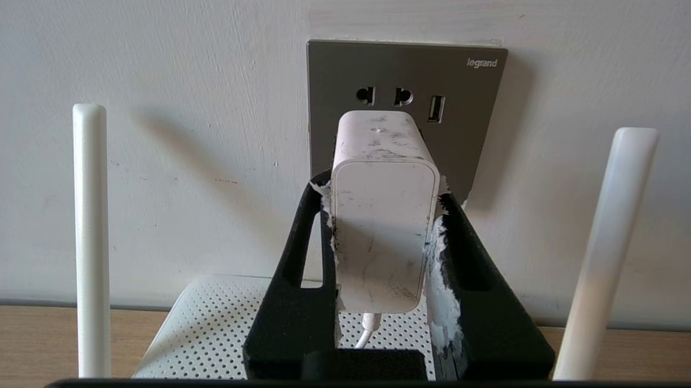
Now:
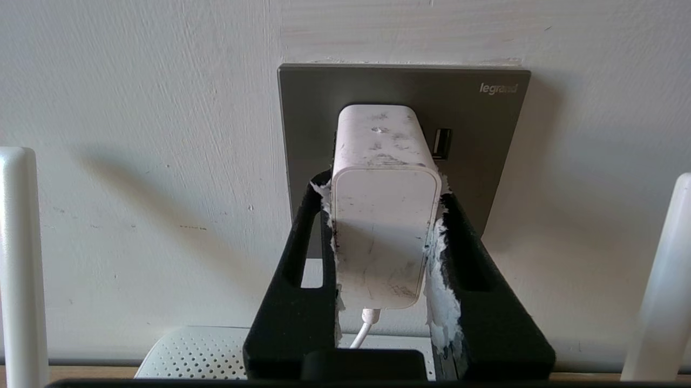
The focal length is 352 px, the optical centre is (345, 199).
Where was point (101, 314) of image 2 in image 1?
[140, 261]
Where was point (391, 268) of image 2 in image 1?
moved
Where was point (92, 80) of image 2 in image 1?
[155, 50]
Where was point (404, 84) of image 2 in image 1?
[407, 58]
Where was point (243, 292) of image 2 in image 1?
[264, 242]
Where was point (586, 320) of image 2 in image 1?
[562, 278]
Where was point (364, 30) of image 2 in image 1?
[376, 15]
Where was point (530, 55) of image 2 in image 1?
[508, 38]
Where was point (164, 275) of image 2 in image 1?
[198, 224]
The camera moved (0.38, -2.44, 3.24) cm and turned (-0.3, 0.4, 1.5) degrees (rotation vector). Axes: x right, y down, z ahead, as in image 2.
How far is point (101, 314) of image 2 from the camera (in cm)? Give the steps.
In image 1: (140, 261)
Lens distortion: small
Without the rotation = (140, 261) rotated by (0.3, -0.4, -1.5) degrees = (139, 265)
Shift in y = 265 - 314 = -49 px
Pixels from centre = 265 - 199 = 66 px
Depth = (focal length * move down - pixels from centre * move ahead) / shift = (352 * (-2.44) - 66 * 3.24) / (-49) = (-858.88 - 213.84) / (-49) = -1072.72 / (-49) = 21.9 cm
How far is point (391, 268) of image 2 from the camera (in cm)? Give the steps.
In image 1: it moved, so can't triangulate
Depth by eye ≈ 11.1 cm
